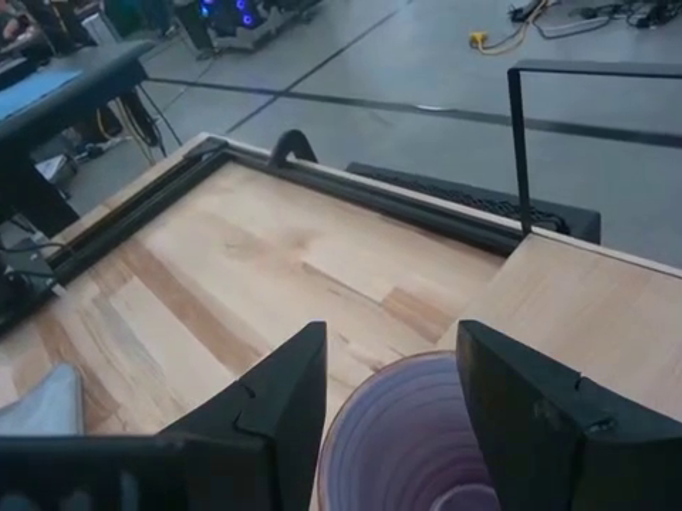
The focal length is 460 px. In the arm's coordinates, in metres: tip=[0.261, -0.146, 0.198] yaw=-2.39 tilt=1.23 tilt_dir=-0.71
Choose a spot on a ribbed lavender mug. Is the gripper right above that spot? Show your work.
Ribbed lavender mug: at (401, 463)
Where the gripper would land: below the image
Error right in the image ≈ -0.023 m
Error up in the image ≈ 0.023 m
Image right, in the arm's axes = (cos(yaw), sin(yaw)) = (cos(-2.39), sin(-2.39)) = (-0.731, -0.683)
Image up, in the arm's axes = (-sin(yaw), cos(yaw)) = (0.683, -0.731)
Move = error right × image right + error up × image up = -0.023 × (-0.731, -0.683) + 0.023 × (0.683, -0.731) = (0.033, -0.001) m
Target = tip + move = (0.261, -0.146) + (0.033, -0.001) = (0.294, -0.147) m
Length of the move = √(0.033² + (-0.001)²) = 0.033 m
Lined up (within 0.02 m)? 0.033 ≥ 0.02, so no
